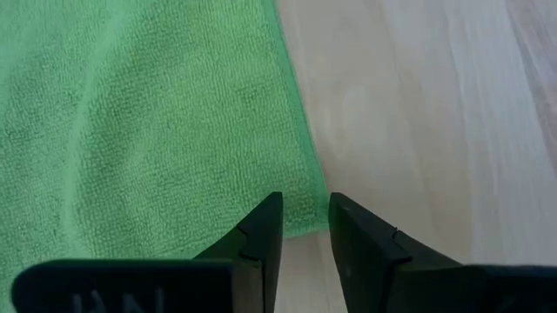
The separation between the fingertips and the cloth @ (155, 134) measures 74 millimetres.
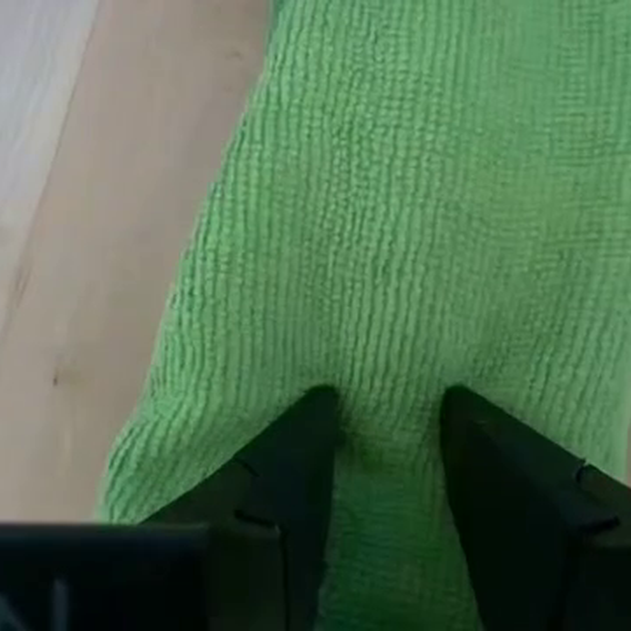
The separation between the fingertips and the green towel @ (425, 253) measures 32 millimetres.
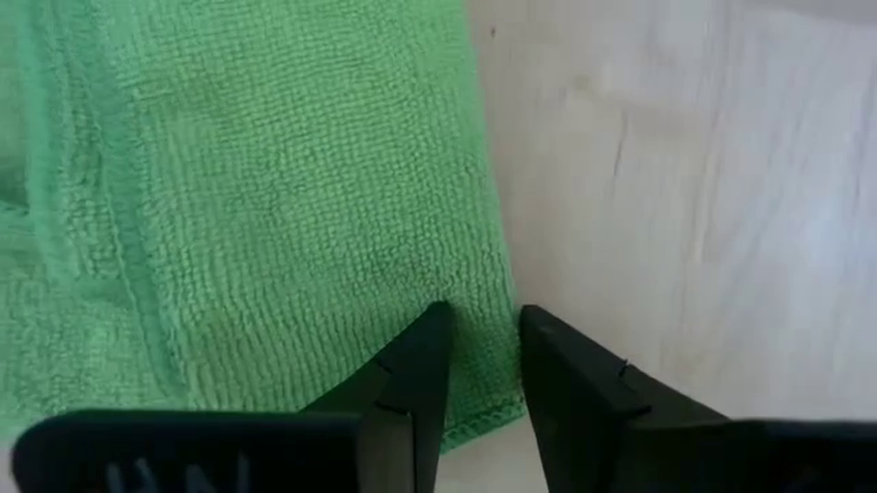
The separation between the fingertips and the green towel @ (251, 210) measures 60 millimetres.
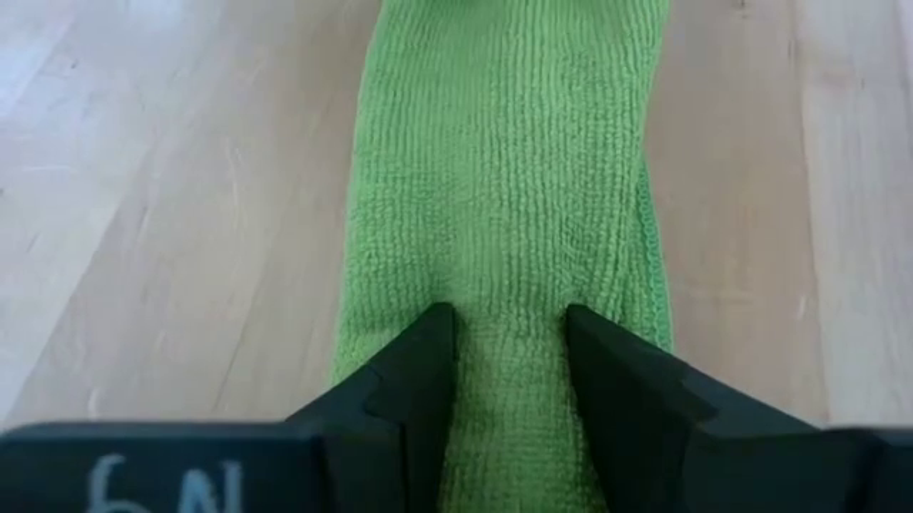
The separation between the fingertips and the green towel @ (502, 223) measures 26 millimetres.
